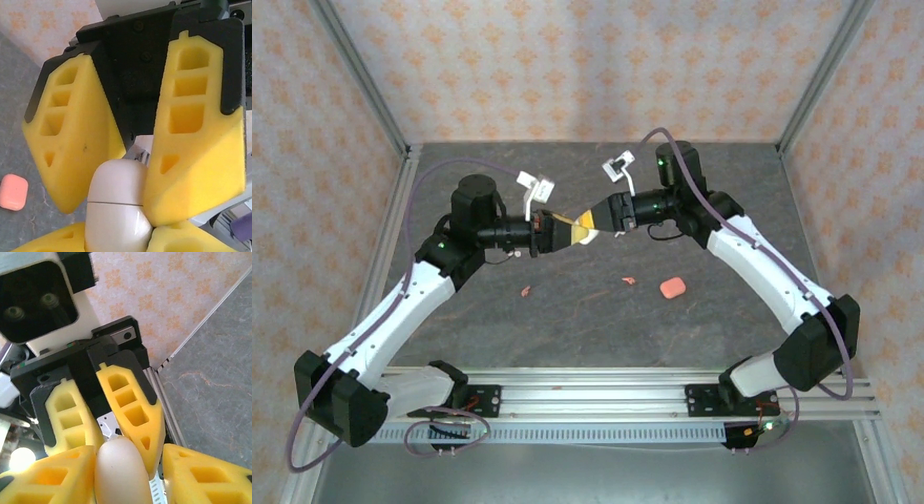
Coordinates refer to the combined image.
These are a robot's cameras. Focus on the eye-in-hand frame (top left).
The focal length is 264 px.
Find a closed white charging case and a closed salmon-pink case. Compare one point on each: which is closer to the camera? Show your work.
Closed white charging case: pixel (115, 228), depth ≈ 7.2 cm
Closed salmon-pink case: pixel (11, 192), depth ≈ 41.8 cm
Compare the depths: 7.2 < 41.8
Closer: closed white charging case
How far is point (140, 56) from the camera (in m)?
0.131
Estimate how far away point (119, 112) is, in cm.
14.1
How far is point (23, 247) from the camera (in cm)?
7.1
